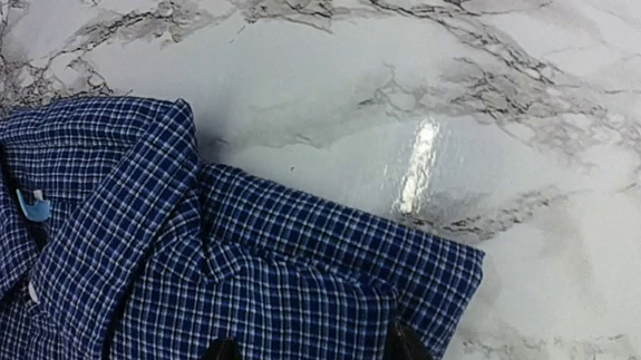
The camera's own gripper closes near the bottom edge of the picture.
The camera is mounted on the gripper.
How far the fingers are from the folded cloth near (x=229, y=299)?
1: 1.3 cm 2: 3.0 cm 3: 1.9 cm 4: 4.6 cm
4
